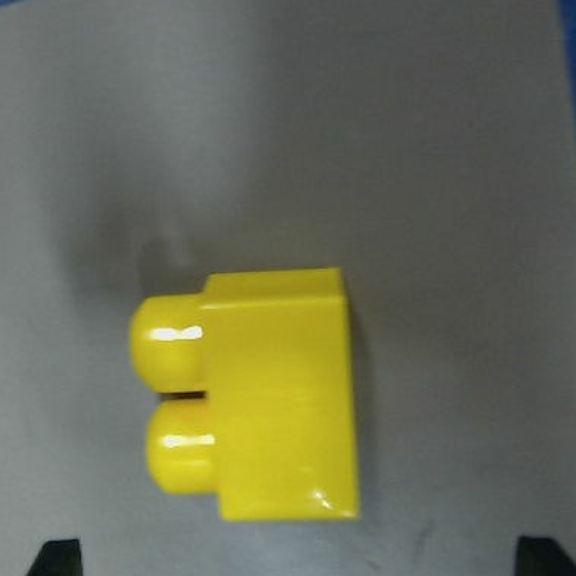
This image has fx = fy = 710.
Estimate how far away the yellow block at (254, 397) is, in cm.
19.9
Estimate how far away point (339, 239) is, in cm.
19.5
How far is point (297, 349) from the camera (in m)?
0.17
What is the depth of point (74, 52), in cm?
18.5
